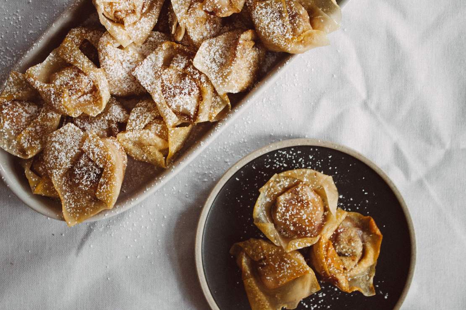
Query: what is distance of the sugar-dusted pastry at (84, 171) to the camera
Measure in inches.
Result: 17.8
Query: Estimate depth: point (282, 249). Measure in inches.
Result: 19.5
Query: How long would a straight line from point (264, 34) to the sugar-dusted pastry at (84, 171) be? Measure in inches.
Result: 6.5
